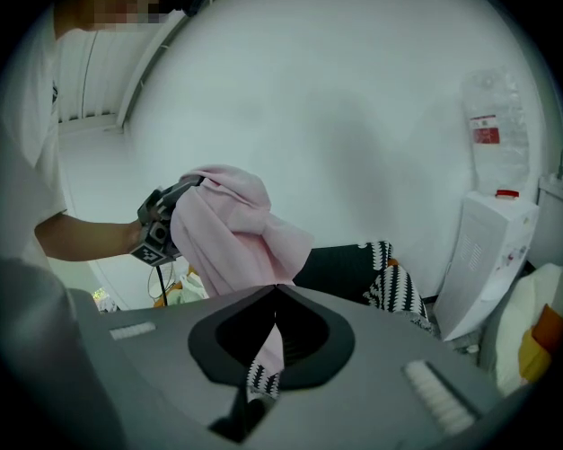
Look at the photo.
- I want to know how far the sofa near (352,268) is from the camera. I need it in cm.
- Around 74.5 cm.
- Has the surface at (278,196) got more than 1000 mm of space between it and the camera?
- no
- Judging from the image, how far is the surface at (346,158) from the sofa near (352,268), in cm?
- My estimate is 61.7 cm.
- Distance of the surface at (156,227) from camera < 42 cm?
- yes
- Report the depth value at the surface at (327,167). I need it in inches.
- 26.2 in, roughly.
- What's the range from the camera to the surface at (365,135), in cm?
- The camera is 53.2 cm from the surface at (365,135).
